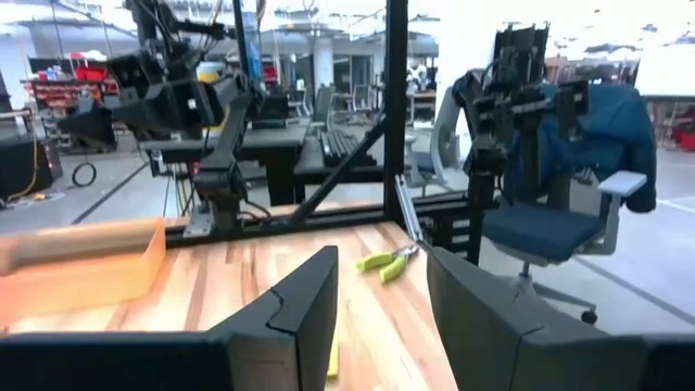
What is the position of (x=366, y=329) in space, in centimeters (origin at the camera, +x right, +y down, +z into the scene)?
(2.1, 17.0, 45.8)

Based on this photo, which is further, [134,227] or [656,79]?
[656,79]

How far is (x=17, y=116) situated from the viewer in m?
3.682

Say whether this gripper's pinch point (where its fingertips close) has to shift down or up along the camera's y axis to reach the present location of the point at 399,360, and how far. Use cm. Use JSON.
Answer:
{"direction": "down", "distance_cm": 16.7}

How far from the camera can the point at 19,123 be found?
3.693 m

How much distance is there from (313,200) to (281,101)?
65.6cm

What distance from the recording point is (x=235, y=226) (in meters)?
0.721

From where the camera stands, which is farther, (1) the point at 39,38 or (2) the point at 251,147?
(1) the point at 39,38

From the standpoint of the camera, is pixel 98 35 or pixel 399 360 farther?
pixel 98 35

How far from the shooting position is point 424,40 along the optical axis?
4419 millimetres

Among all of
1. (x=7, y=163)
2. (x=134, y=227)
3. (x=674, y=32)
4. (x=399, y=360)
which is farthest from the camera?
(x=674, y=32)

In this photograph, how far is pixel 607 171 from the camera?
4.686 ft

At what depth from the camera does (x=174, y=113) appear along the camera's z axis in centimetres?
42.7

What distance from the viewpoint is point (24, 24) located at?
3890 mm

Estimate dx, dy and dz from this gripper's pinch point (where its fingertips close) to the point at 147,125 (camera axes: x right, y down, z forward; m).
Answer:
(-0.257, -0.108, 0.315)

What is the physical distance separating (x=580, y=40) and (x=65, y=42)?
5.880 meters

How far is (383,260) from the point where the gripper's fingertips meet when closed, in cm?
51.5

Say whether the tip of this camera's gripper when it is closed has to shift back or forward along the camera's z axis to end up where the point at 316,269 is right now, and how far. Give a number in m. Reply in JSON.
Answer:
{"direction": "back", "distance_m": 0.023}

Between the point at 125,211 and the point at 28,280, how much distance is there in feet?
9.677

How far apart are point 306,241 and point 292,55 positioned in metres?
4.068

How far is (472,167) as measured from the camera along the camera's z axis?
0.840 m

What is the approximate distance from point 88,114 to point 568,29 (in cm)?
478.4

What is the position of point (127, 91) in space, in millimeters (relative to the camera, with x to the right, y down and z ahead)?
(-288, -139, 451)

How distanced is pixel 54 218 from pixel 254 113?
3.054 metres

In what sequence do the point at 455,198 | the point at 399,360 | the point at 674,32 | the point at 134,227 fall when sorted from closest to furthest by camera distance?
the point at 399,360, the point at 134,227, the point at 455,198, the point at 674,32

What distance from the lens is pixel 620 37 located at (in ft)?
12.793

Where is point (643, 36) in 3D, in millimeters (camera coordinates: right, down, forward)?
(3254, -1806, 3868)
